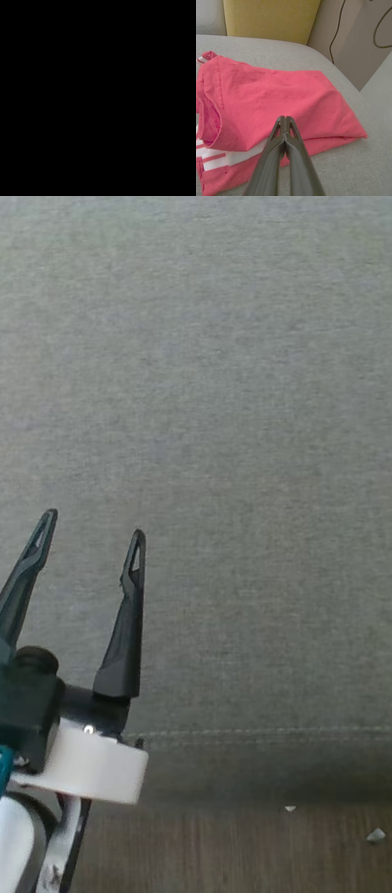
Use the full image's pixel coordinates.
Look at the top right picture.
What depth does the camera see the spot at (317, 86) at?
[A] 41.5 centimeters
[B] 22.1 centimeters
B

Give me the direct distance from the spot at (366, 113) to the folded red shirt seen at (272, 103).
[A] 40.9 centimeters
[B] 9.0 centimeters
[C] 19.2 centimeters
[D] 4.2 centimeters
C

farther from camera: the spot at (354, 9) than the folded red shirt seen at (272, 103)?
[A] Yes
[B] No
A

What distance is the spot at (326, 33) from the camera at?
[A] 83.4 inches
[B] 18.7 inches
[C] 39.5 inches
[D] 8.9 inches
B

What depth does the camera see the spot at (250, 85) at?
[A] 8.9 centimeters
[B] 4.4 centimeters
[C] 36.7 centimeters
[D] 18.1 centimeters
D

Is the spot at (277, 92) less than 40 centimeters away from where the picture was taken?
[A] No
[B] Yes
B

